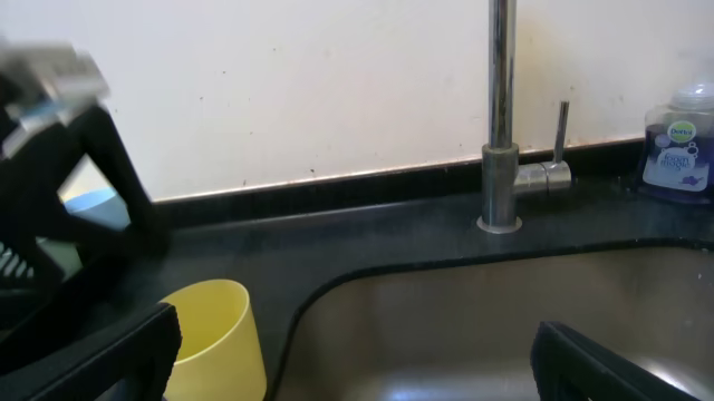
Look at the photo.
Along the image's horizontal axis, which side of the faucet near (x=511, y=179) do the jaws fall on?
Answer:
left
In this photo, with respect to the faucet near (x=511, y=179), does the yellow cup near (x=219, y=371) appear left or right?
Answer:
left
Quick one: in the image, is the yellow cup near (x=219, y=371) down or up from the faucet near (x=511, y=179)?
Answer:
down
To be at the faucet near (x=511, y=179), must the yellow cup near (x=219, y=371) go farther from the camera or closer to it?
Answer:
farther
